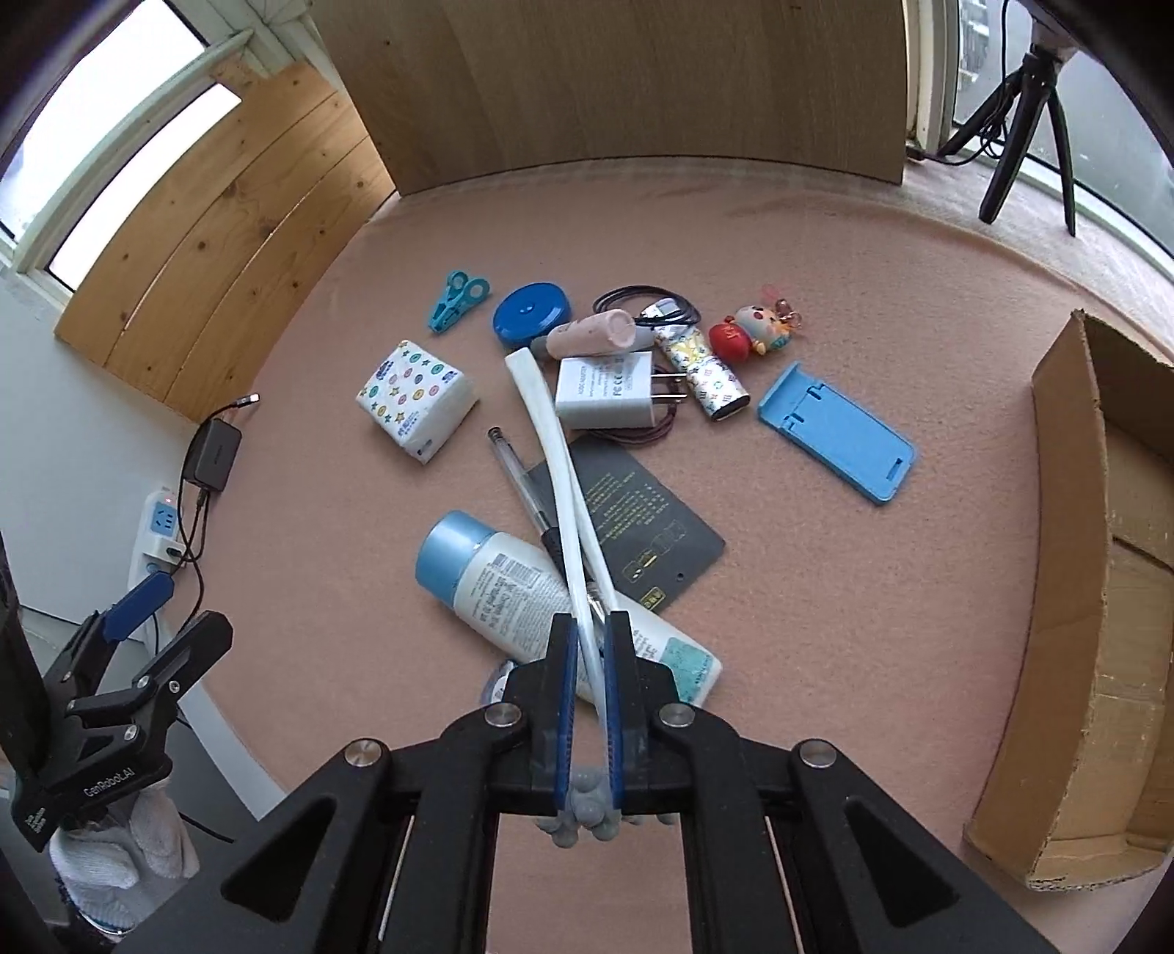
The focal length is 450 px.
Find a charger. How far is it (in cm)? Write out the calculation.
Pixel: (605, 392)
Edges: (617, 355), (620, 429)
Size in pixels = √((620 - 617)² + (429 - 355)²) = 74 px
True size ≈ 3.7 cm
Distance = focal length × true size / size in pixels = 450 × 3.7 / 74 = 22.5 cm
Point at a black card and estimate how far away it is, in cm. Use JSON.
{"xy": [658, 544], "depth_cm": 20.3}
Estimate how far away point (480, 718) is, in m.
0.079
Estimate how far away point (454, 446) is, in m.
0.259
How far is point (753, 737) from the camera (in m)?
0.164
